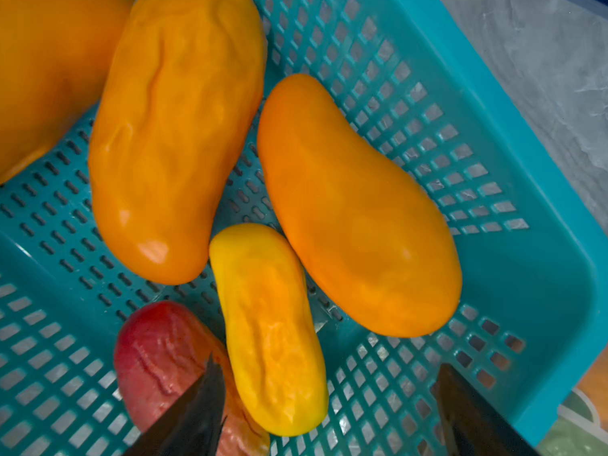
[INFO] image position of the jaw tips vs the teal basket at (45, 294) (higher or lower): lower
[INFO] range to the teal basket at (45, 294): 6.4 in
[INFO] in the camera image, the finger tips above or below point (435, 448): above
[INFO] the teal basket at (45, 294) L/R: left
